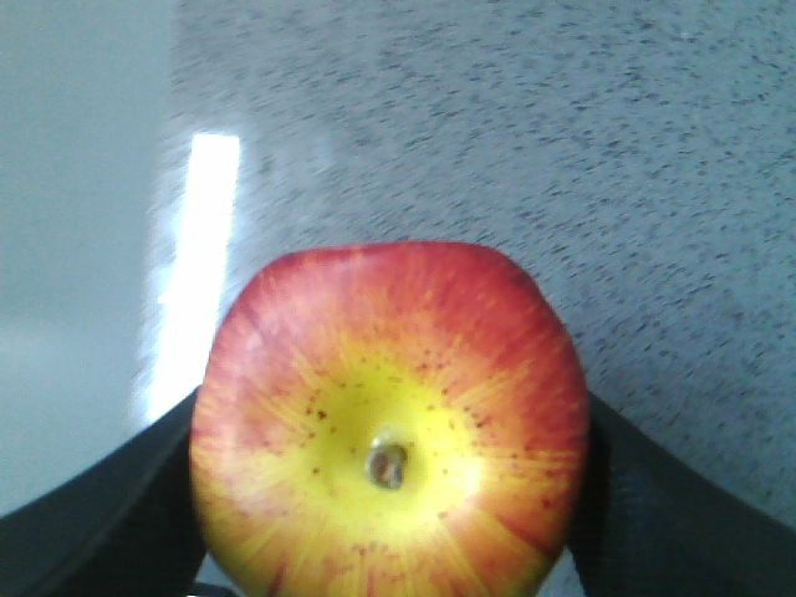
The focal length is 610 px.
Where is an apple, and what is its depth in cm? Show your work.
Location: (391, 428)
Edges: (193, 419), (587, 419)
Span in pixels = 587 − 193 = 394 px
Physical span ≈ 5.7 cm
Depth = focal length × physical span ÷ span in pixels = 610 × 5.7 ÷ 394 = 8.8 cm
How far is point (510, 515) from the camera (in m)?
0.084
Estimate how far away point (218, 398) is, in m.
0.089
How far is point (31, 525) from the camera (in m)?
0.072
